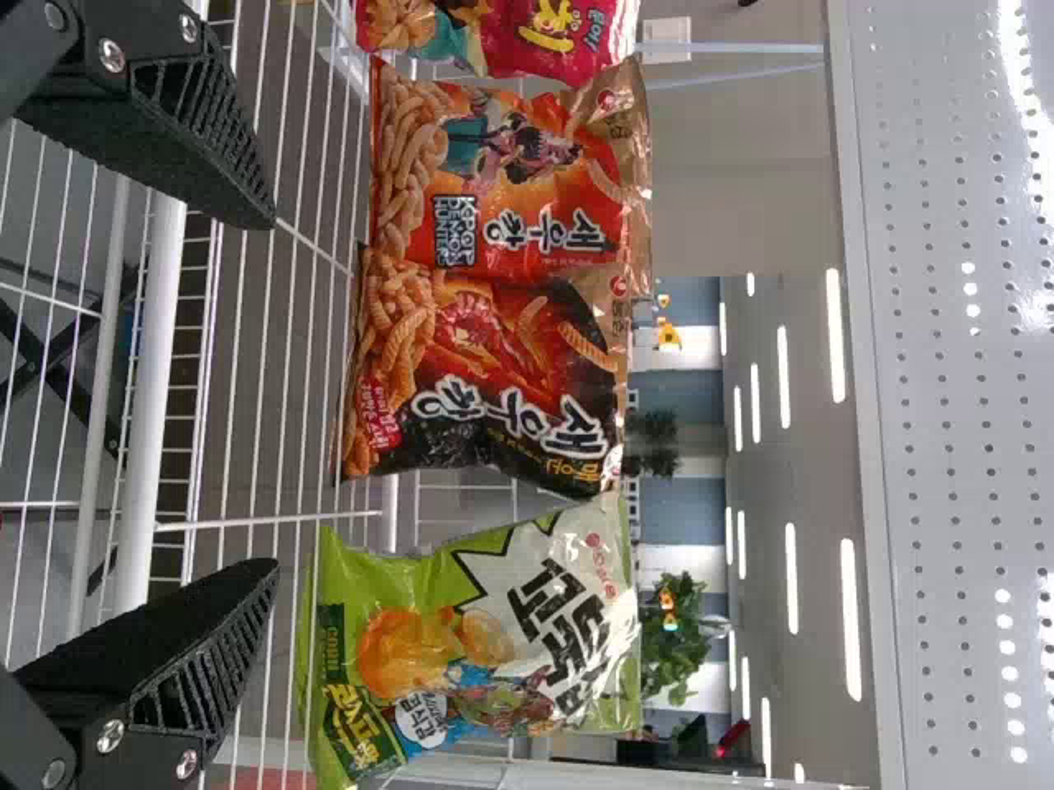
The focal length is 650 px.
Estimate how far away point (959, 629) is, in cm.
41.8
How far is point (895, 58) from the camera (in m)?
0.468
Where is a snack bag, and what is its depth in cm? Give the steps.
Position in the image: (496, 185)
Edges: (373, 176), (650, 177)
Size in the image = sqrt((650 - 373)^2 + (177 - 176)^2) = 277 px
Physical size ≈ 19.9 cm
Depth = focal length * physical size / size in the image = 650 * 19.9 / 277 = 46.7 cm
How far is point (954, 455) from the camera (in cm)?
43.3
